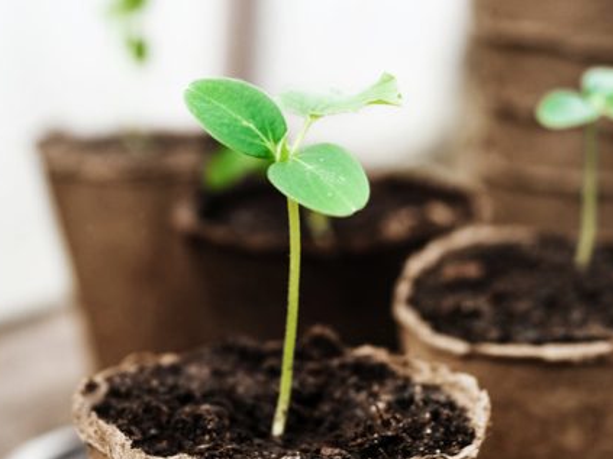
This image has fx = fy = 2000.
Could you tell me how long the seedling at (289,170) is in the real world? 0.064 m
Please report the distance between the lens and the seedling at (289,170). 0.374 m
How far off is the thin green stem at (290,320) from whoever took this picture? 0.401 m
